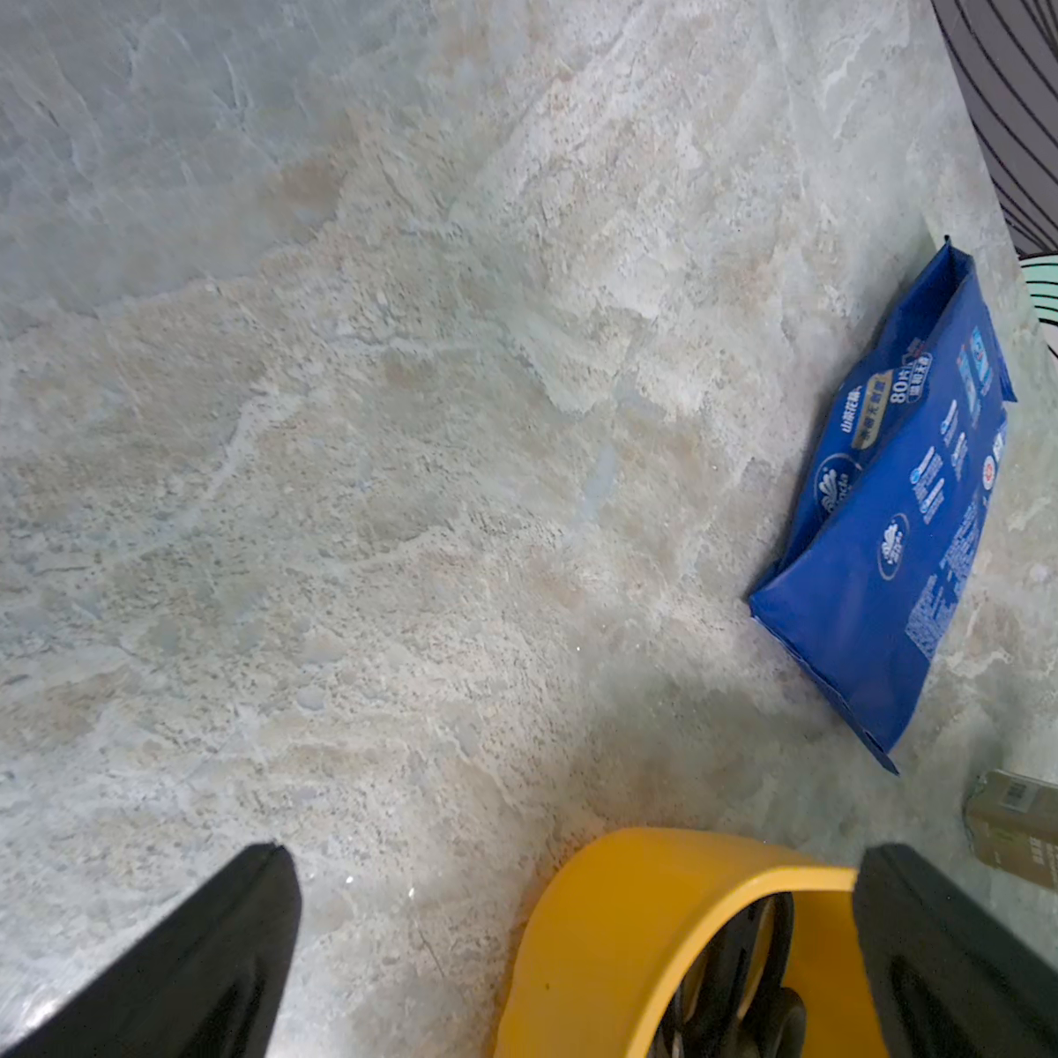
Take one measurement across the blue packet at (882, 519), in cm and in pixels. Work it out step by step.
Actual size: about 20.2 cm
Edges: (821, 689), (974, 271)
Apparent size = sqrt((974 - 821)^2 + (689 - 271)^2) = 445 px
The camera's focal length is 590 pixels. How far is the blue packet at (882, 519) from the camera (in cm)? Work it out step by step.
Distance = focal length * actual size / apparent size = 590 * 20.2 / 445 = 26.8 cm
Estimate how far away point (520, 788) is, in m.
0.188
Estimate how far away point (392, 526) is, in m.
0.165
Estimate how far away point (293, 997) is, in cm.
15.1
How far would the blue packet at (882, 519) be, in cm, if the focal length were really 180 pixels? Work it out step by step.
Distance = focal length * actual size / apparent size = 180 * 20.2 / 445 = 8.2 cm
